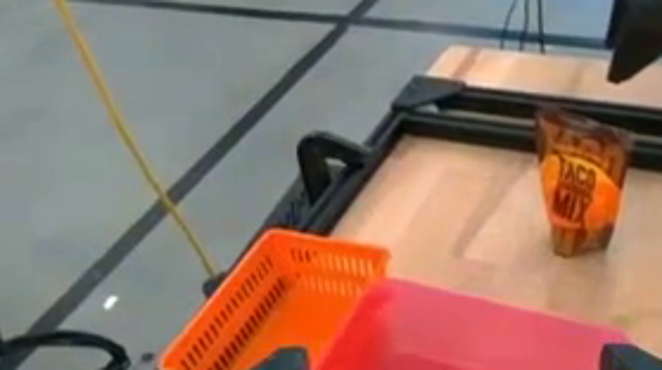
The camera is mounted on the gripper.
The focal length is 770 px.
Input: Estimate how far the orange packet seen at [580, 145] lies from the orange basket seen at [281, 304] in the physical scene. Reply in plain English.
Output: It's about 261 millimetres.
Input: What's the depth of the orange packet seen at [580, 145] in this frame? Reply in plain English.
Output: The orange packet seen at [580, 145] sits about 565 millimetres away.
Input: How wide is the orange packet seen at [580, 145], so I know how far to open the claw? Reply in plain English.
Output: 59 millimetres
